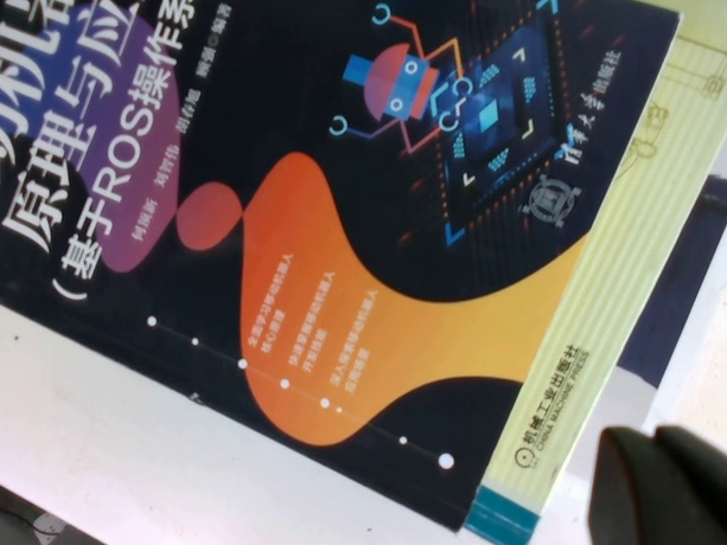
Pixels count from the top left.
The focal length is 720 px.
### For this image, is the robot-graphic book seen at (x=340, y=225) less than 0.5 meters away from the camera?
yes

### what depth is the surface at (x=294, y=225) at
The depth is 0.245 meters.

